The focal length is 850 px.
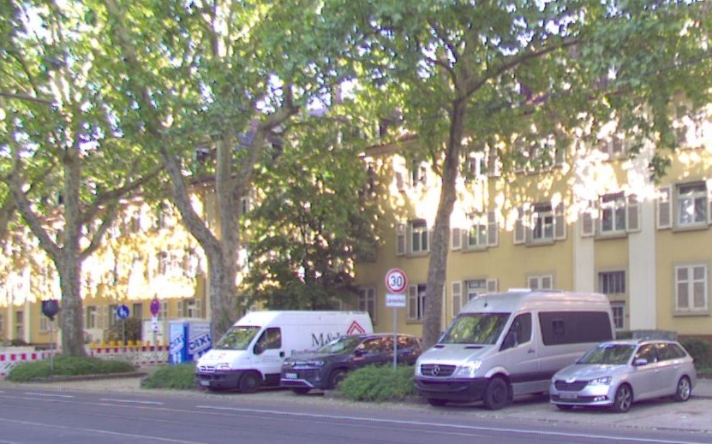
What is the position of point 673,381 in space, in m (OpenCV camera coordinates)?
(6.95, 3.37, 17.78)

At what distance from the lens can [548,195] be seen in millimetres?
33696

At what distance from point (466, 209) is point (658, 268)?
9.83 m

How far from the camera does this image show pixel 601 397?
53.8ft

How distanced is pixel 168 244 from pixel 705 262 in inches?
1379

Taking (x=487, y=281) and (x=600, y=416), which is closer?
(x=600, y=416)

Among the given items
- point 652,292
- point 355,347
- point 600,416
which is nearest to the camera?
point 600,416

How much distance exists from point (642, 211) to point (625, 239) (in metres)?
1.17

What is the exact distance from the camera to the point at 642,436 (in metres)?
12.3

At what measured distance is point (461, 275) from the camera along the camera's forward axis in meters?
36.8

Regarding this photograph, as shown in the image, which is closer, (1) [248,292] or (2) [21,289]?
(1) [248,292]

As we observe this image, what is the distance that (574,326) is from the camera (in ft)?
65.8

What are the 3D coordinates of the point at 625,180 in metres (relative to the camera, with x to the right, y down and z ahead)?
(10.00, -1.59, 30.91)

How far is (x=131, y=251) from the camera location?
2277 inches

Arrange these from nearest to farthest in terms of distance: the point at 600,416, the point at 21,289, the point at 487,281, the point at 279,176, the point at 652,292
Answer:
the point at 600,416 < the point at 652,292 < the point at 487,281 < the point at 279,176 < the point at 21,289

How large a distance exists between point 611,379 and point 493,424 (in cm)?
296

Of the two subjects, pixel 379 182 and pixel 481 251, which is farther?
pixel 379 182

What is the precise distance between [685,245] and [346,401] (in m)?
14.5

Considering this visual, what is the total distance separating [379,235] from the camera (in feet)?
135

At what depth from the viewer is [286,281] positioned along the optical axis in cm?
3880

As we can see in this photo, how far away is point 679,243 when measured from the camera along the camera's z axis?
29.0m

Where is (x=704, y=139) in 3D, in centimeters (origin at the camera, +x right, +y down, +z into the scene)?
(1213, -291, 2872)

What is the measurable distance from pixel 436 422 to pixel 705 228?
16.9 meters
